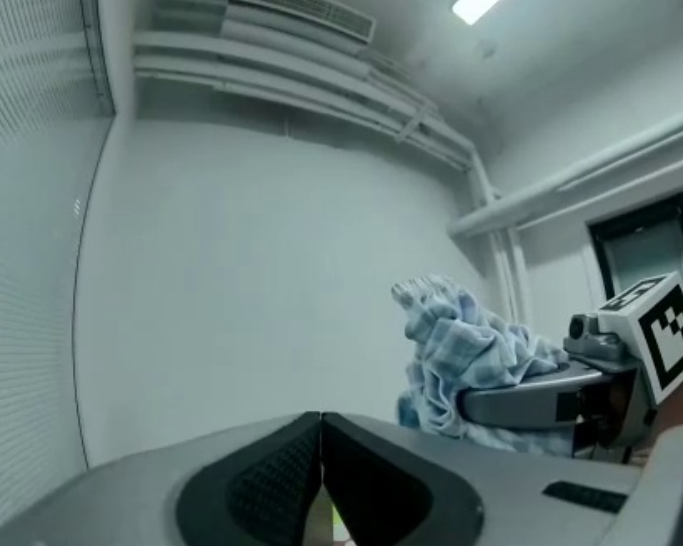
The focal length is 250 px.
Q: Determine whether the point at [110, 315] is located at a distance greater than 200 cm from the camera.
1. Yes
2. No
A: 2. No
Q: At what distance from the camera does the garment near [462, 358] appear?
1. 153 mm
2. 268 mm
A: 1. 153 mm
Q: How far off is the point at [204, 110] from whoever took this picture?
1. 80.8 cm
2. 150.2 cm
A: 2. 150.2 cm
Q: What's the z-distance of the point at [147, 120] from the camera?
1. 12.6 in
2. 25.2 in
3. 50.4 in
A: 3. 50.4 in
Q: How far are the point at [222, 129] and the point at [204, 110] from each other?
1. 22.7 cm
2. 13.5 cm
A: 1. 22.7 cm
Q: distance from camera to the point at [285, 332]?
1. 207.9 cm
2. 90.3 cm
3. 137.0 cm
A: 3. 137.0 cm
